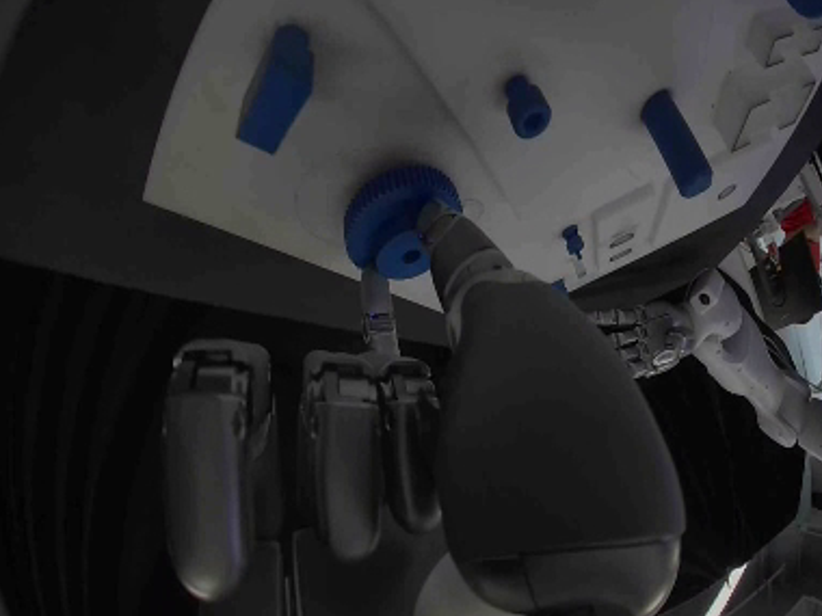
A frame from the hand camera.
If the image is read out row by row starting from the top, is the small blue knob at x=528, y=109 reached after the blue gear at x=381, y=221?
no
If I want to set a napkin beside the small blue knob at x=528, y=109 on the side facing the blue gear at x=381, y=221, which side of the small blue knob at x=528, y=109 is that in the image, left or right?
left
Putting the small blue knob at x=528, y=109 into the spot the blue gear at x=381, y=221 currently occupies means moving it which way in the image, left or right?
left
